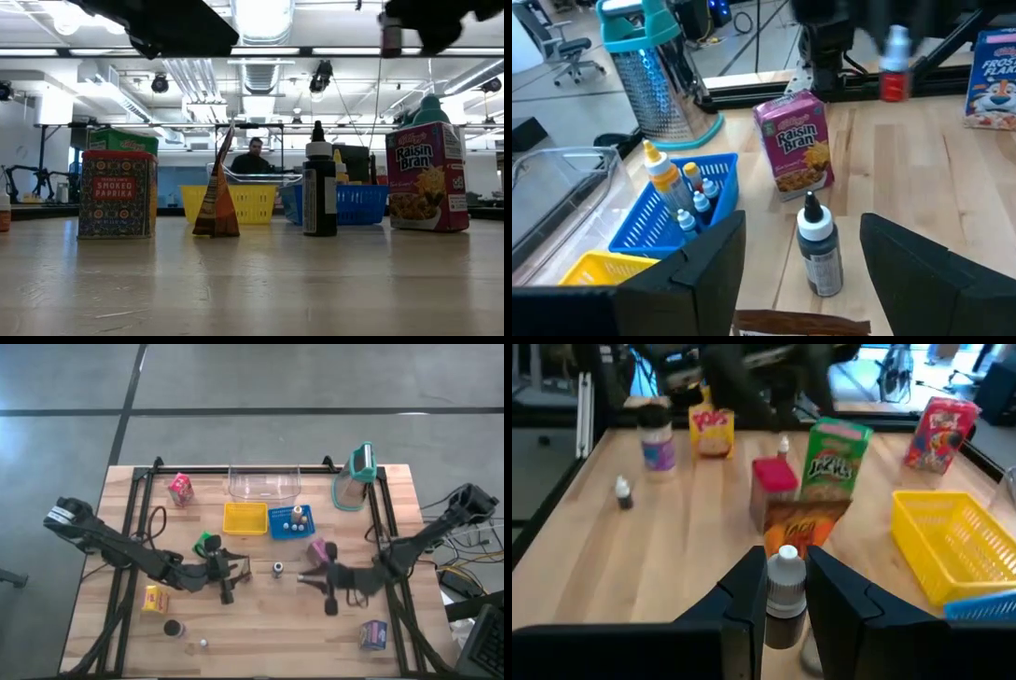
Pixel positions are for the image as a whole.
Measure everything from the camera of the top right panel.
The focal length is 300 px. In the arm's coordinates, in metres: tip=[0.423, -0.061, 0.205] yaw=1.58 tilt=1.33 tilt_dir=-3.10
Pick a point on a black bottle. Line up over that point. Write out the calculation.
Black bottle: pixel (818, 252)
Going straight down, the gripper lands at: (817, 331)
Gap right in the image ≈ 0.008 m
Gap up in the image ≈ 0.085 m
Image right, in the arm's axes = (cos(yaw), sin(yaw)) = (cos(1.58), sin(1.58)) = (-0.009, 1.000)
Image up, in the arm's axes = (-sin(yaw), cos(yaw)) = (-1.000, -0.009)
Move = gap right · image right + gap up · image up = 0.008 · (-0.009, 1.000) + 0.085 · (-1.000, -0.009) = (-0.085, 0.007) m
New position = tip + move = (0.423, -0.061) + (-0.085, 0.007) = (0.338, -0.054) m
Length of the move = √((-0.085)² + 0.007²) = 0.085 m
Already lined up (within 0.02 m)? 0.085 ≥ 0.02, so no
